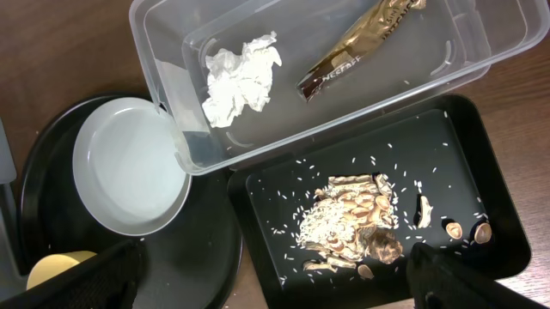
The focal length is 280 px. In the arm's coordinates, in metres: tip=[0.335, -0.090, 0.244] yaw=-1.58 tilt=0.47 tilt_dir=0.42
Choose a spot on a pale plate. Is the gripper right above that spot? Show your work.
Pale plate: pixel (132, 181)
Where the gripper would land: (316, 181)
Offset right in the image ≈ -0.258 m
Offset up in the image ≈ -0.006 m
Image right, in the arm's axes = (cos(yaw), sin(yaw)) = (cos(-1.58), sin(-1.58)) = (-0.009, -1.000)
Image up, in the arm's axes = (-sin(yaw), cos(yaw)) = (1.000, -0.009)
Move = offset right × image right + offset up × image up = -0.258 × (-0.009, -1.000) + (-0.006) × (1.000, -0.009) = (-0.004, 0.258) m
Target = tip + move = (0.335, -0.090) + (-0.004, 0.258) = (0.331, 0.168) m
Length of the move = √((-0.004)² + 0.258²) = 0.258 m
Lined up (within 0.02 m)? 0.258 ≥ 0.02, so no
